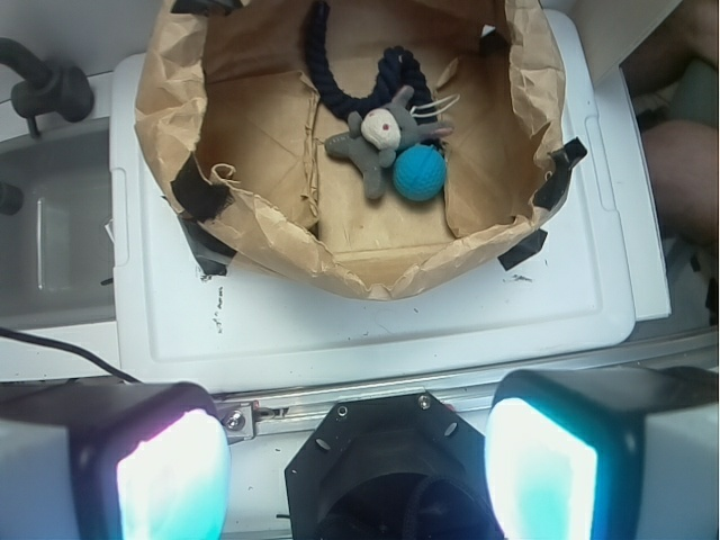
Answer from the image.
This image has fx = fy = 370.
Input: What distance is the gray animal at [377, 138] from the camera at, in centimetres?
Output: about 25.7 cm
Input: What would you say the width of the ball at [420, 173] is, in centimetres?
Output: about 3.8 cm
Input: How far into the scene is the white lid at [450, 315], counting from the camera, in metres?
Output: about 0.288 m
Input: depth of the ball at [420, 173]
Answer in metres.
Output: about 0.264 m
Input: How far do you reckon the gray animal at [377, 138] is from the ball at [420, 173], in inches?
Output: about 1.5 in
